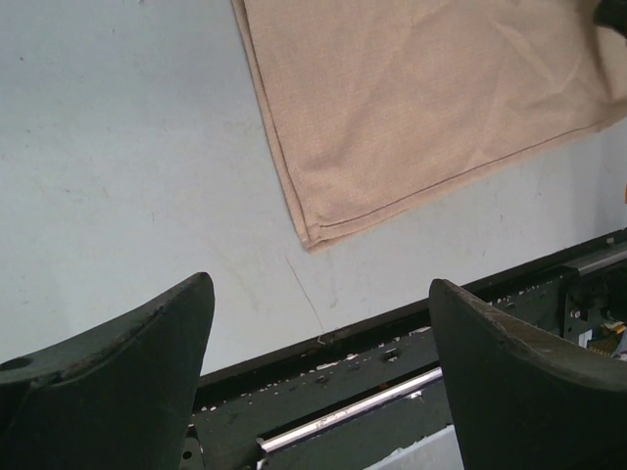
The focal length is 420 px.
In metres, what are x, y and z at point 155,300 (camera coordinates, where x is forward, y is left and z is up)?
(0.117, 0.044, -0.018)

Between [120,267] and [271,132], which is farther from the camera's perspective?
[271,132]

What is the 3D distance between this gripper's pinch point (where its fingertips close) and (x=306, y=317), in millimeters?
190

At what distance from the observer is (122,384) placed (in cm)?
8.6

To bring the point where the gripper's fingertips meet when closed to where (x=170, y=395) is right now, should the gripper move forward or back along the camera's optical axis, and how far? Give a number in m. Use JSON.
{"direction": "back", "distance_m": 0.038}

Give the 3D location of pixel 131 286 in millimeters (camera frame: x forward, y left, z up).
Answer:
(271, 116, -33)

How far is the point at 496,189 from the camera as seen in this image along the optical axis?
1.313 ft

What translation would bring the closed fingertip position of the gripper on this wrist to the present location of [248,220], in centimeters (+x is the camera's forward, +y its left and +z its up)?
(14.7, 4.7, 2.8)

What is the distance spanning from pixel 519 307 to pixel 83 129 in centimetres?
43.1

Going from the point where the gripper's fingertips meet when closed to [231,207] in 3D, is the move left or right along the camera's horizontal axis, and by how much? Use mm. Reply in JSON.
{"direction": "left", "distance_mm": 57}

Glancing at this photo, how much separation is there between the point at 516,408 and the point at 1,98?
27.1 centimetres

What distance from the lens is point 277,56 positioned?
28.3cm

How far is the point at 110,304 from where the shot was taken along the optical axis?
267 millimetres

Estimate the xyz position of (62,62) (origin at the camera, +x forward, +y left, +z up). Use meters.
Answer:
(0.232, 0.138, 0.095)

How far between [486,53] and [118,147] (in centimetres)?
30.7

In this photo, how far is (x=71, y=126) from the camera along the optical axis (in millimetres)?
240

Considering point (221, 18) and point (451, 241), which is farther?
point (451, 241)

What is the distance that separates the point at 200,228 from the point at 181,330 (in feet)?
0.562

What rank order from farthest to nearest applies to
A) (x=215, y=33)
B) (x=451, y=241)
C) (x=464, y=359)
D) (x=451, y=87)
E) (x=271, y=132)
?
(x=451, y=241) > (x=451, y=87) > (x=271, y=132) > (x=215, y=33) > (x=464, y=359)

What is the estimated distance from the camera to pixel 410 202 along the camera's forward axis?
0.355m

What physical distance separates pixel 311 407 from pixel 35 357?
0.300 m

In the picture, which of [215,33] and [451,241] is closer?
[215,33]

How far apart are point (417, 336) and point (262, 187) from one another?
0.676 ft

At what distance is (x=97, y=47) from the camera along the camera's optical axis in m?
0.238

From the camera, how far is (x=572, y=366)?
69mm

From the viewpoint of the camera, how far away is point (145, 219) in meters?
0.267

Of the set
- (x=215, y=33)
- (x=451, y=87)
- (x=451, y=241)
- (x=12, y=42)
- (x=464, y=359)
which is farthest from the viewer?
(x=451, y=241)
